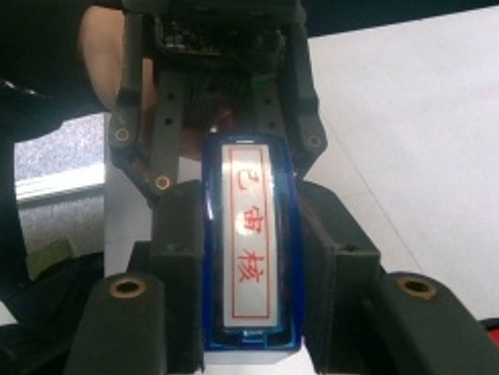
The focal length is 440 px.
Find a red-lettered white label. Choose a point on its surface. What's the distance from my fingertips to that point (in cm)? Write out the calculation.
Where the fingertips would meet: pixel (239, 218), depth ≈ 11.2 cm
Red-lettered white label: pixel (245, 172), depth ≈ 9.3 cm
Forward = object depth - fingertip depth = 9.3 - 11.2 = -1.9 cm
Right of the fingertips ≈ 0.0 cm
Down from the fingertips ≈ -1.1 cm
Straight-line distance = √(forward² + right² + down²) = √((-1.9)² + 0.0² + (-1.1)²) = 2.2 cm
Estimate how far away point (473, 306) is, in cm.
25.6
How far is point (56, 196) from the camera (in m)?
1.39
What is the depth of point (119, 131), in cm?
15.7
